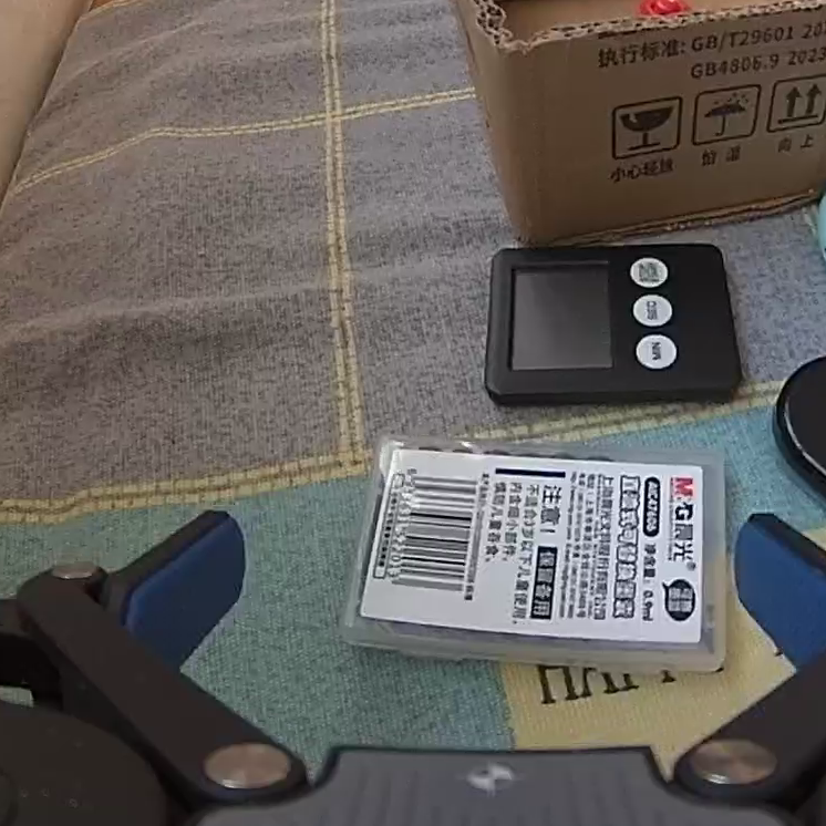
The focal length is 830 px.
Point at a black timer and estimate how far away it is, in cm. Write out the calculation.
Position in the image: (582, 326)
Edges: (488, 327), (731, 320)
Span in pixels = sqrt((731 - 488)^2 + (327 - 320)^2) = 243 px
Actual span ≈ 6.8 cm
Depth = focal length * actual span / span in pixels = 830 * 6.8 / 243 = 23.2 cm
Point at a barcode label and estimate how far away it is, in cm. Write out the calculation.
Position in the image: (429, 540)
Edges: (388, 526), (475, 538)
Span in pixels = sqrt((475 - 388)^2 + (538 - 526)^2) = 88 px
Actual span ≈ 2.1 cm
Depth = focal length * actual span / span in pixels = 830 * 2.1 / 88 = 19.8 cm
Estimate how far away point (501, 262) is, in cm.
24.5
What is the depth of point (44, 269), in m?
0.262
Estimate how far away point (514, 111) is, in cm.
21.0
